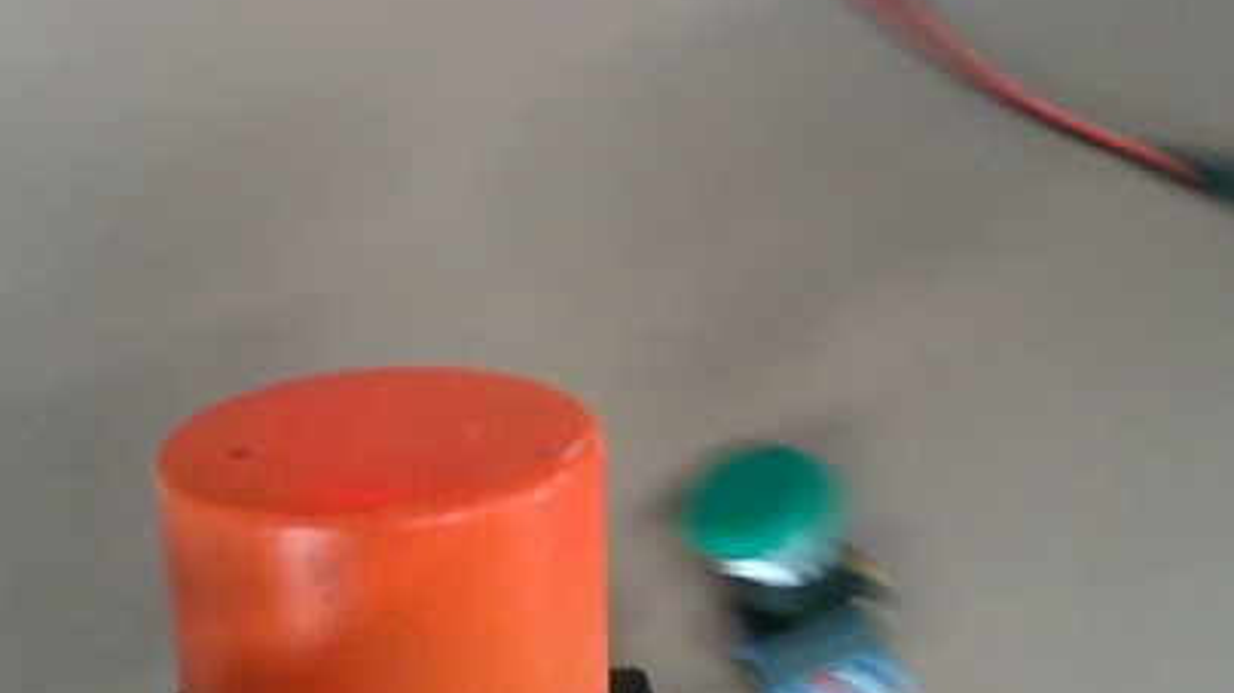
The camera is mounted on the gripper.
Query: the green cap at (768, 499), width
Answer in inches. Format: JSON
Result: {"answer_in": 1.6}
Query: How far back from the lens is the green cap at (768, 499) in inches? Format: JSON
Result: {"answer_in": 11.4}
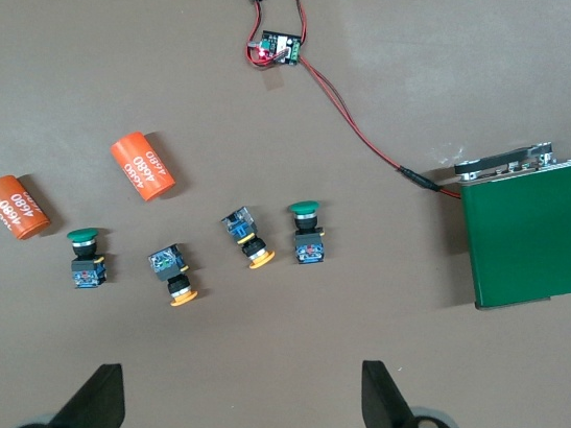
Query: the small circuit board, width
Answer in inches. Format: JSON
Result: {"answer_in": 1.4}
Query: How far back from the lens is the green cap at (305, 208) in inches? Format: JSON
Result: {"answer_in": 20.3}
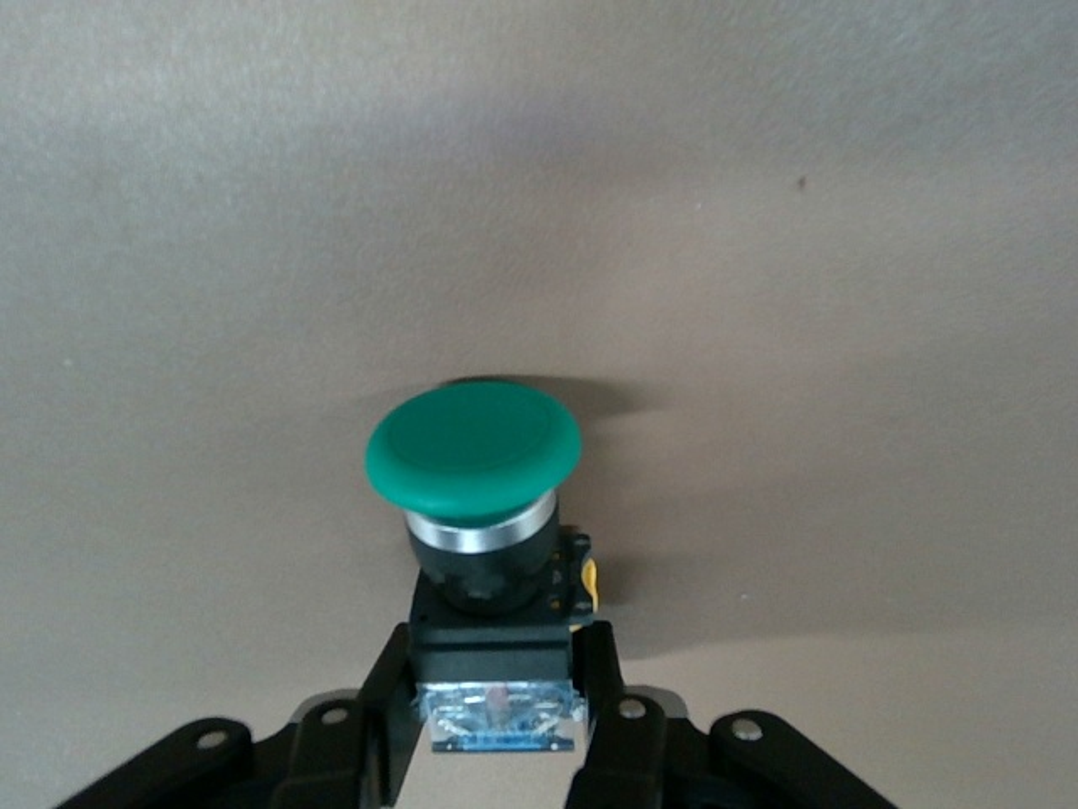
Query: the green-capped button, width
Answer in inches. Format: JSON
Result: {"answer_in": 1.4}
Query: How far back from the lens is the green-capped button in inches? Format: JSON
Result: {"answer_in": 4.4}
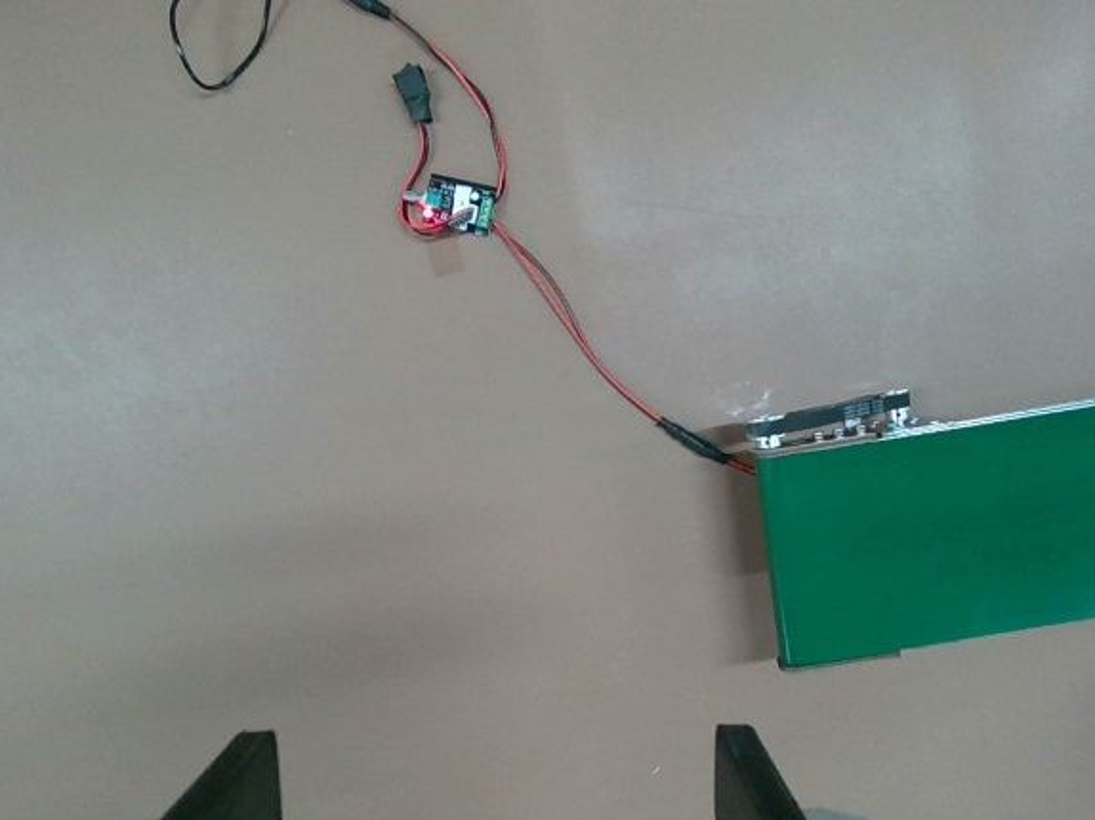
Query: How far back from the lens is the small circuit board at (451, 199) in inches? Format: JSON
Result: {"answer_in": 20.8}
